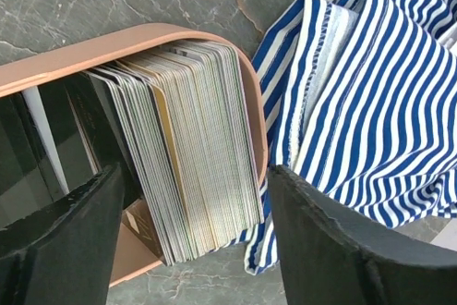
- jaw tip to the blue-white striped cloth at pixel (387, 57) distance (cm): 14.1
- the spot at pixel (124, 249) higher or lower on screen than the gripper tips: lower
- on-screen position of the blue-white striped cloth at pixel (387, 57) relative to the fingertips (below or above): above
